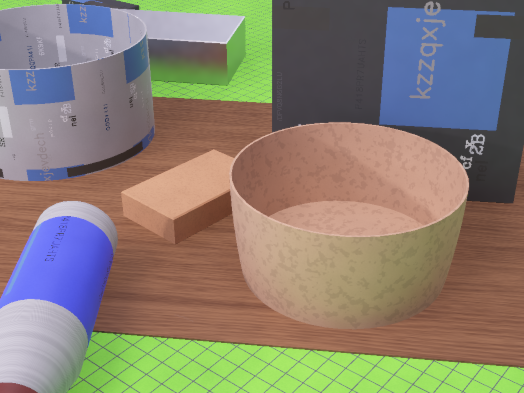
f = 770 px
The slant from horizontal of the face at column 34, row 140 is 90 degrees.
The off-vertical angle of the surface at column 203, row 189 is 90 degrees.
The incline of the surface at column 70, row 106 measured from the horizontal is 90 degrees.
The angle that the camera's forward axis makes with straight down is 60 degrees.
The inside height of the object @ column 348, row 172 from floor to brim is 2.0 inches.
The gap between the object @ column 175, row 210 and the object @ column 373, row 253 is 0.9 inches.
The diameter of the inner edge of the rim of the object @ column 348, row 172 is 4.7 inches.
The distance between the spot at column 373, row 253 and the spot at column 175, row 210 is 5.4 inches.
